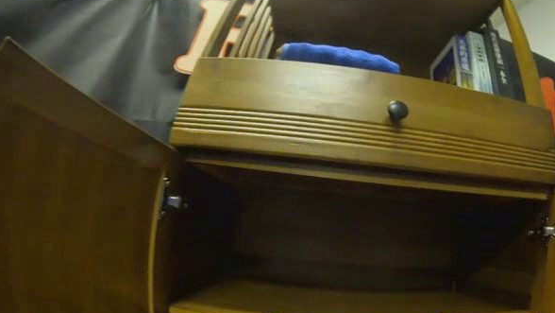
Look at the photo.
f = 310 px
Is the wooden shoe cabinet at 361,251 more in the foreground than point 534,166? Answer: no
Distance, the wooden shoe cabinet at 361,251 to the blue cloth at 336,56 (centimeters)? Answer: about 47.1 cm
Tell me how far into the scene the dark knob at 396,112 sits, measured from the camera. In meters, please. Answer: about 0.325 m
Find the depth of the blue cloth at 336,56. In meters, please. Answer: about 0.402 m
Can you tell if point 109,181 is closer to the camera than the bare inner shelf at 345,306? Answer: yes
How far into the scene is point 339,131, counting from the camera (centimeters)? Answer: about 33.9 cm
